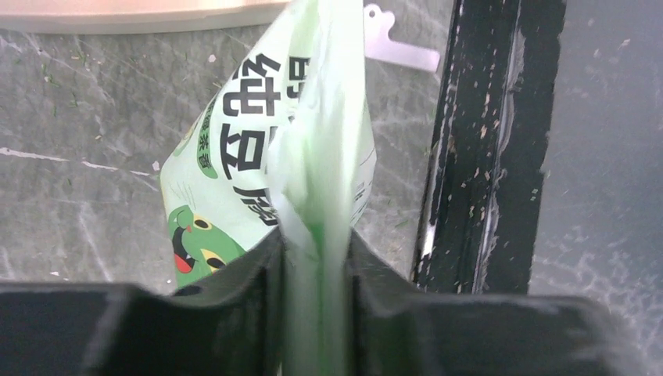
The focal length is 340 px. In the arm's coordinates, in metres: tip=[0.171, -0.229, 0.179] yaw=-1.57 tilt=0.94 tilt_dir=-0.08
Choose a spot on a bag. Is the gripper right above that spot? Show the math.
Bag: at (220, 209)
Going straight down, the gripper lands at: (316, 229)
Gap right in the image: about -0.047 m
Gap up in the image: about 0.008 m
Image right, in the arm's axes = (cos(yaw), sin(yaw)) = (cos(-1.57), sin(-1.57)) = (0.001, -1.000)
Image up, in the arm's axes = (-sin(yaw), cos(yaw)) = (1.000, 0.001)
Move = gap right * image right + gap up * image up = -0.047 * (0.001, -1.000) + 0.008 * (1.000, 0.001) = (0.008, 0.047) m
Goal = tip + move = (0.171, -0.229) + (0.008, 0.047) = (0.179, -0.182) m
Distance to move = sqrt(0.008^2 + 0.047^2) = 0.048 m
Lined up (within 0.02 m)? 0.048 >= 0.02, so no
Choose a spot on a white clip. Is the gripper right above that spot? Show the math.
White clip: at (390, 51)
Going straight down, the gripper lands at: (316, 229)
Gap right in the image: about 0.081 m
Gap up in the image: about 0.162 m
Image right, in the arm's axes = (cos(yaw), sin(yaw)) = (cos(-1.57), sin(-1.57)) = (0.001, -1.000)
Image up, in the arm's axes = (-sin(yaw), cos(yaw)) = (1.000, 0.001)
Move = gap right * image right + gap up * image up = 0.081 * (0.001, -1.000) + 0.162 * (1.000, 0.001) = (0.162, -0.081) m
Goal = tip + move = (0.171, -0.229) + (0.162, -0.081) = (0.333, -0.310) m
Distance to move = sqrt(0.162^2 + (-0.081)^2) = 0.181 m
Lined up (within 0.02 m)? 0.181 >= 0.02, so no
